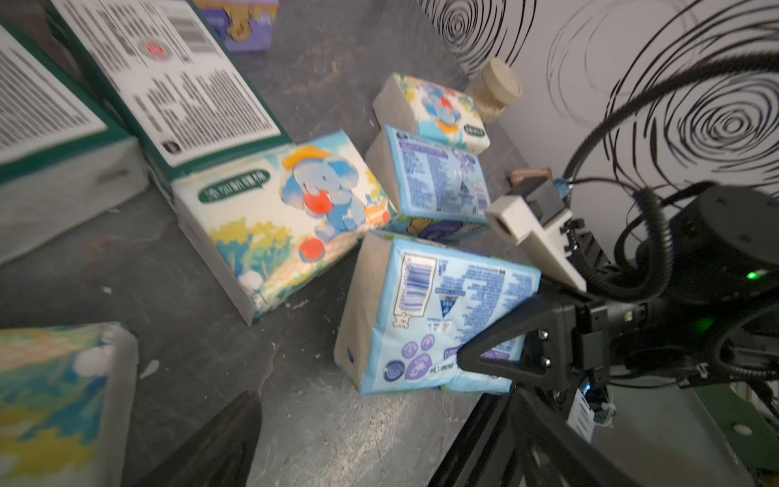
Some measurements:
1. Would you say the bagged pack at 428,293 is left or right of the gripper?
Right
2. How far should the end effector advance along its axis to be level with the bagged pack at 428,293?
Roughly 7.6 centimetres
